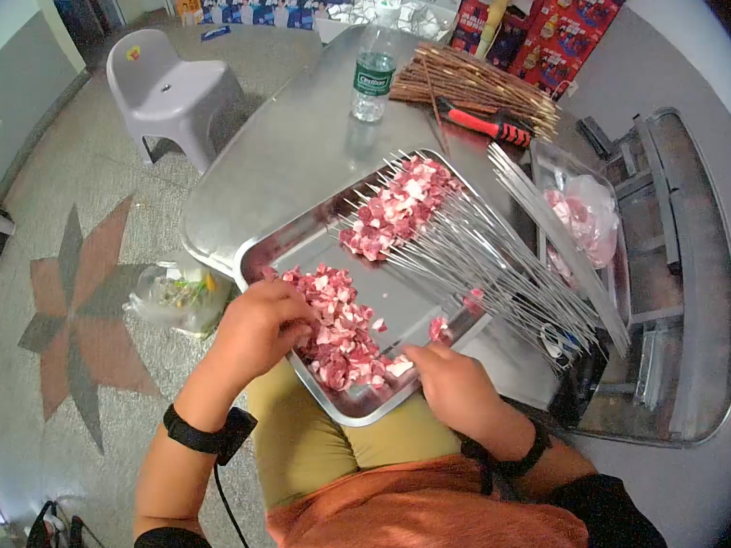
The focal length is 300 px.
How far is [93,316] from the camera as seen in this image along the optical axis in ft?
2.414

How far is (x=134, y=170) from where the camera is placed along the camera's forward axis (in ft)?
3.109

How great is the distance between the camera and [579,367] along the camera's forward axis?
387 millimetres

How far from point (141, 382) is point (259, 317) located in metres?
0.887

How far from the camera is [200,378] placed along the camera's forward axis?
0.225 m

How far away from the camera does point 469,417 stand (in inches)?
9.78

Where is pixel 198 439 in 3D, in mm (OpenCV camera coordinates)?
(-152, 153, 210)

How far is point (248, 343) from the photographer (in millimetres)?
239

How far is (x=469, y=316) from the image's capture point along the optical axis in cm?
37.6

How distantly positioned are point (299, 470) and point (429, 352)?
30.5 cm

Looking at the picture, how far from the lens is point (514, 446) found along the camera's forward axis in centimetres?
24.4

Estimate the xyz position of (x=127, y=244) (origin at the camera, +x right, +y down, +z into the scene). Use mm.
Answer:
(-909, -118, 860)

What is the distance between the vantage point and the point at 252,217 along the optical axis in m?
0.425

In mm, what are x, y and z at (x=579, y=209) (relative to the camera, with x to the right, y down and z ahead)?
(360, -109, 392)

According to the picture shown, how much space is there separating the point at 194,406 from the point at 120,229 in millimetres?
1089

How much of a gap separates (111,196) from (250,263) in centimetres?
112.7
